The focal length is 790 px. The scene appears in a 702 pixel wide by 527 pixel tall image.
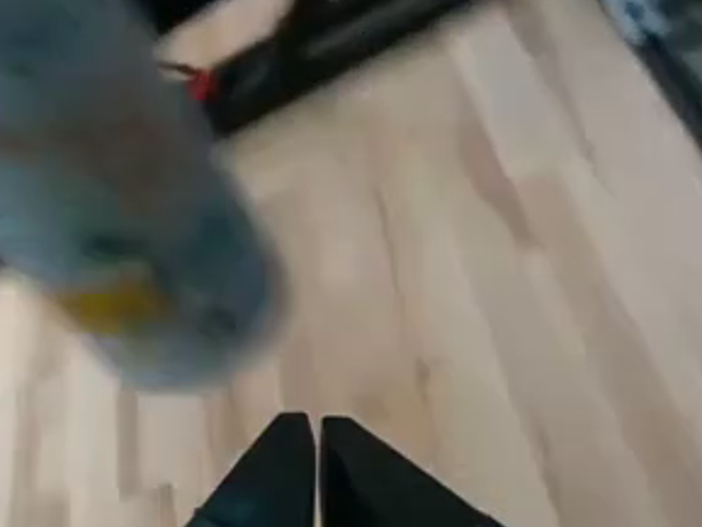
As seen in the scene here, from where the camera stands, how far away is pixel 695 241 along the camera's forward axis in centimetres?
43.9

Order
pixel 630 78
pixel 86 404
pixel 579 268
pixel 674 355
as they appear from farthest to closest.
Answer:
1. pixel 86 404
2. pixel 630 78
3. pixel 579 268
4. pixel 674 355

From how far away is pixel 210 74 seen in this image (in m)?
0.67

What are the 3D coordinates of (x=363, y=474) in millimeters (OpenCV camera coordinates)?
(1, 23, 84)

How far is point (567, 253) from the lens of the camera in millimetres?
467

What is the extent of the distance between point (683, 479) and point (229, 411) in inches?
10.47

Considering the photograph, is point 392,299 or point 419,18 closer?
point 392,299

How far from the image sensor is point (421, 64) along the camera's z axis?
23.57 inches

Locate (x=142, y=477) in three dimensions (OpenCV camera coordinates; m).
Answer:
(-0.141, 0.144, 0.511)

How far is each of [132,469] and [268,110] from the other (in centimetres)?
30.5

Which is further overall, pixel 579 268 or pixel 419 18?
pixel 419 18

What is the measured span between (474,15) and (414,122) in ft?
0.32

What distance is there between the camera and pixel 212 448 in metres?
0.50

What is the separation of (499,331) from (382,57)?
0.26m

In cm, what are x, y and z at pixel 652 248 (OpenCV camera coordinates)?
(15.9, -0.7, 44.8)

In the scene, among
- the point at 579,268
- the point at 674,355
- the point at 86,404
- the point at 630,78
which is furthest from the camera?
the point at 86,404

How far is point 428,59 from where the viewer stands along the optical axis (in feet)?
1.96

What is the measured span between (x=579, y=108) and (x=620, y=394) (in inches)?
7.60

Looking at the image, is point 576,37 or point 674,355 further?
point 576,37

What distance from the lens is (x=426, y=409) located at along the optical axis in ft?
1.49

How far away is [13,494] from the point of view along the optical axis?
55.1cm

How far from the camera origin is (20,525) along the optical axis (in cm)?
53.2

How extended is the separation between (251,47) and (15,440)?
378mm
